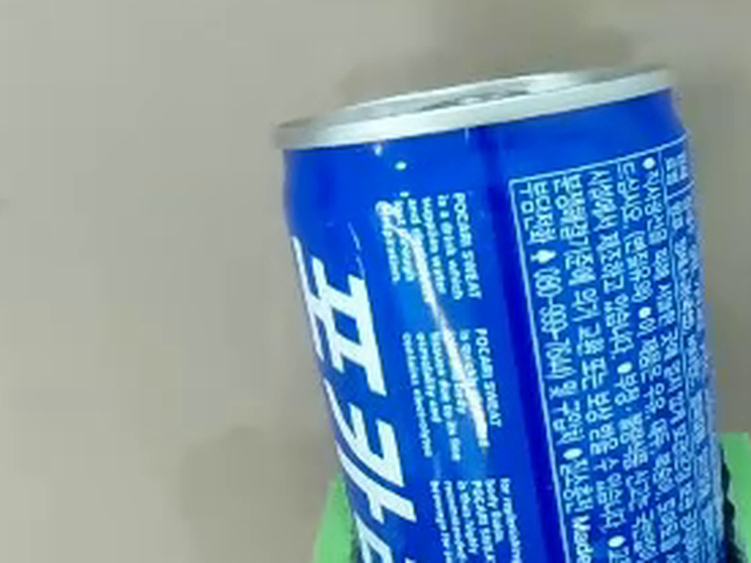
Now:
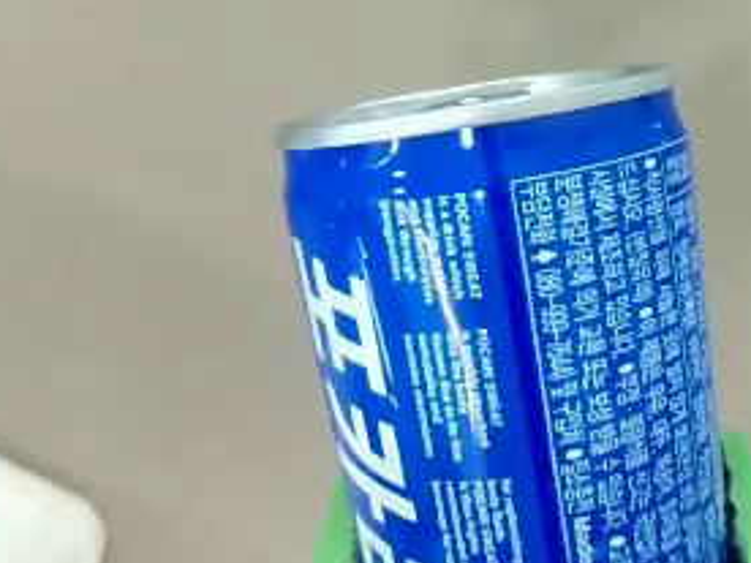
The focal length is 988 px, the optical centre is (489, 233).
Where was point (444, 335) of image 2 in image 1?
moved
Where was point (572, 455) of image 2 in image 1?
moved
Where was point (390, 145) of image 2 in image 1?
moved
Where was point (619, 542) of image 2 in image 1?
moved
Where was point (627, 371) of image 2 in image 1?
moved
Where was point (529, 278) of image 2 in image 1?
moved
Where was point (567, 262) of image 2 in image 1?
moved
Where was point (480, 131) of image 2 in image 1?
moved
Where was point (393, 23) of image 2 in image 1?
[193, 290]
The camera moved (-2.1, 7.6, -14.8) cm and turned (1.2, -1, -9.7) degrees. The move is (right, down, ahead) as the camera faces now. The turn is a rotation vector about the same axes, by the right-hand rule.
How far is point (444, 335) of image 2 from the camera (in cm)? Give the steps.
Match in image 1: it moved, so can't triangulate
Depth: about 10.0 cm
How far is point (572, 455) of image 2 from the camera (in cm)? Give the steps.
Match in image 1: it moved, so can't triangulate
Depth: about 10.2 cm
